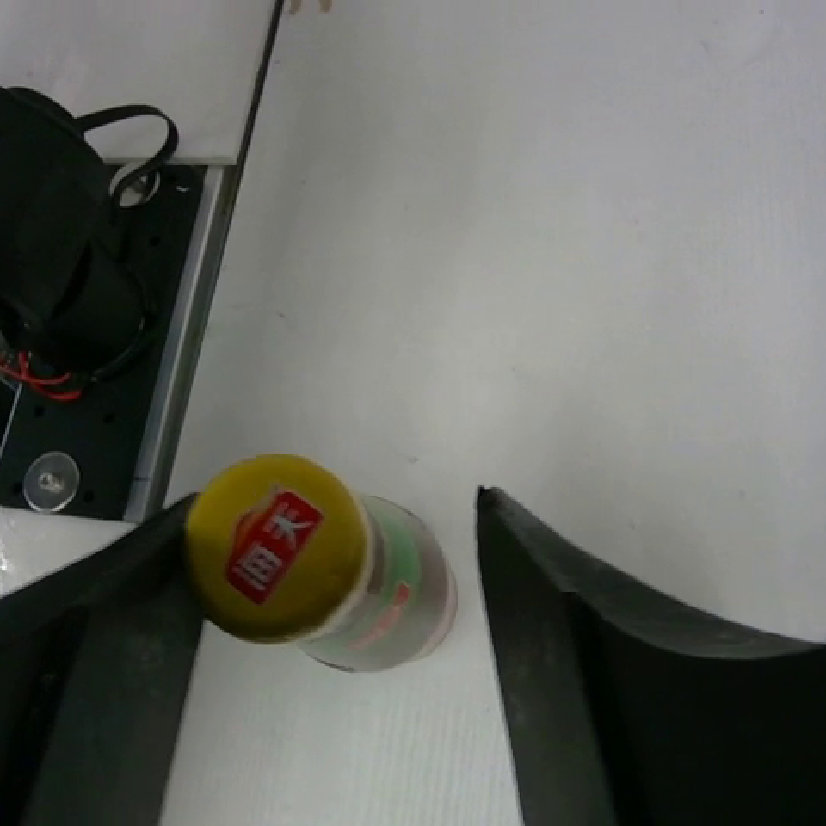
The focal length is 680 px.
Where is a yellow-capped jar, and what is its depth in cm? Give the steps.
Position in the image: (326, 568)
Endpoints: (284, 640), (356, 495)
Size in pixels = sqrt((356 - 284)^2 + (640 - 495)^2) = 162 px
Actual size: about 3.0 cm
Distance = focal length * actual size / size in pixels = 680 * 3.0 / 162 = 12.6 cm
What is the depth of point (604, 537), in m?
0.29
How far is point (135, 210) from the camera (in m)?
0.38
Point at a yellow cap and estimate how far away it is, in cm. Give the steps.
Position in the image: (276, 529)
Endpoints: (277, 456), (277, 641)
Size in pixels = 641 - 456 = 185 px
Actual size: about 3.4 cm
Distance = focal length * actual size / size in pixels = 680 * 3.4 / 185 = 12.5 cm
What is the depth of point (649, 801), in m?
0.07
